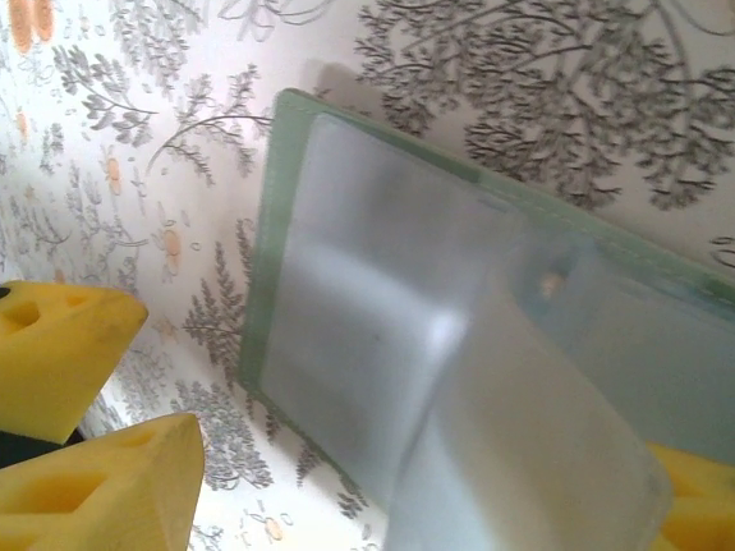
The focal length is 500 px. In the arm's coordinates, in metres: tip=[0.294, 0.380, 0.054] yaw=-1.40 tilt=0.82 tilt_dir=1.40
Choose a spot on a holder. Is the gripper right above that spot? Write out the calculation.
Holder: pixel (518, 449)
Spot straight below the gripper: (442, 379)
Offset right in the image ~ 0.027 m
Offset up in the image ~ 0.002 m
Image right, in the arm's axes = (cos(yaw), sin(yaw)) = (cos(-1.40), sin(-1.40)) = (0.170, -0.985)
Image up, in the arm's axes = (-sin(yaw), cos(yaw)) = (0.985, 0.170)
Move = offset right * image right + offset up * image up = 0.027 * (0.170, -0.985) + 0.002 * (0.985, 0.170) = (0.007, -0.026) m
Goal = tip + move = (0.294, 0.380) + (0.007, -0.026) = (0.301, 0.354) m
Length of the move = sqrt(0.007**2 + (-0.026)**2) = 0.027 m
Lined up (within 0.02 m)? 0.027 >= 0.02, so no
